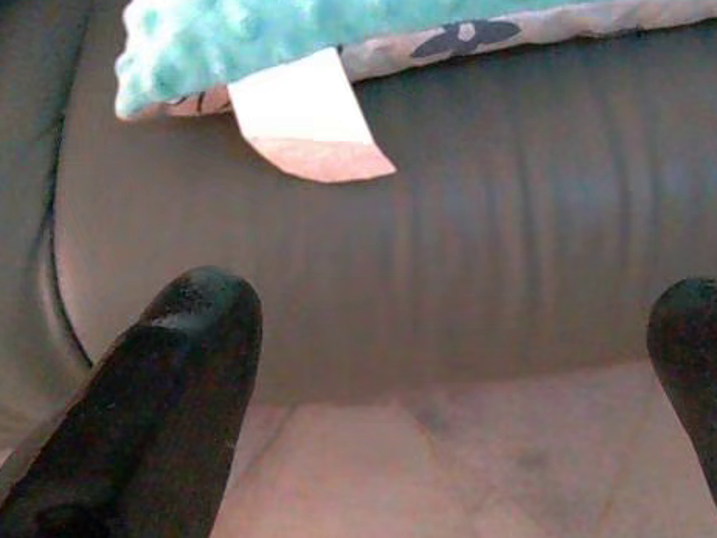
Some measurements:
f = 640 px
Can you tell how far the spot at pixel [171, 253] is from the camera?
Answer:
27.8 centimeters
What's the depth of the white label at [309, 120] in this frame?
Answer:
24.0 centimeters
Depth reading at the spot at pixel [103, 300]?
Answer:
28.9 centimeters
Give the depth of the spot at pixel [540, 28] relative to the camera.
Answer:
25.7 centimeters
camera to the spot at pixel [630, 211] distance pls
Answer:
26.4 centimeters
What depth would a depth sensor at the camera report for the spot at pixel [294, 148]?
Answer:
24.7 centimeters
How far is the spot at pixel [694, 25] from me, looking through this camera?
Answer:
26.9 centimeters
